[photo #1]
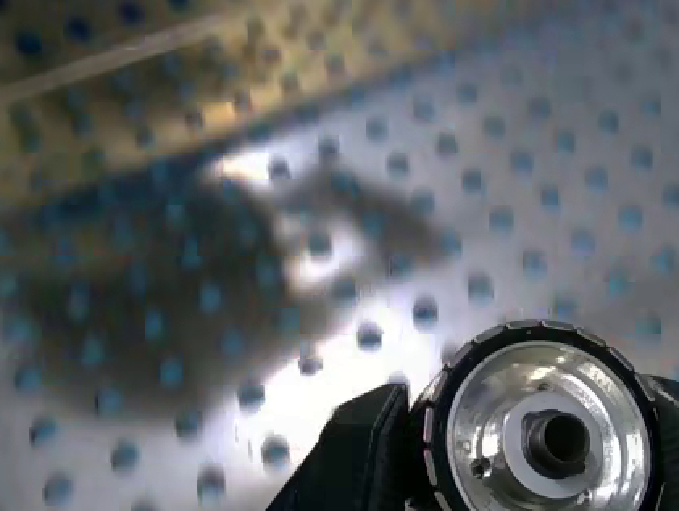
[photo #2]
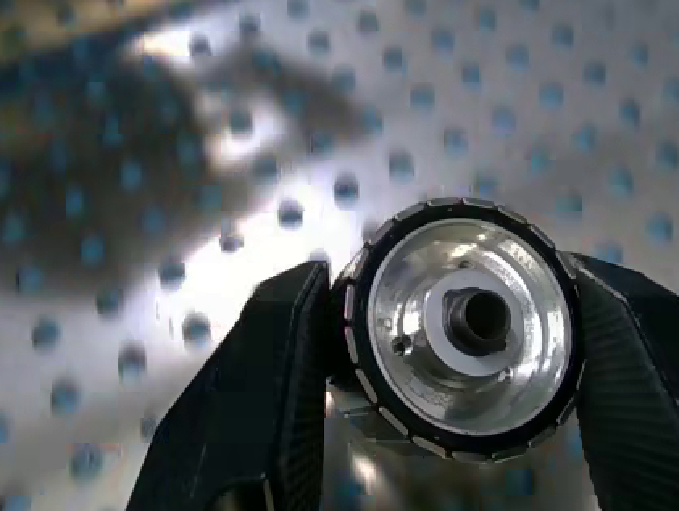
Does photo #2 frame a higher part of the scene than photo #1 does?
no
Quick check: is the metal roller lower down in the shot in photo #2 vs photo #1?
no
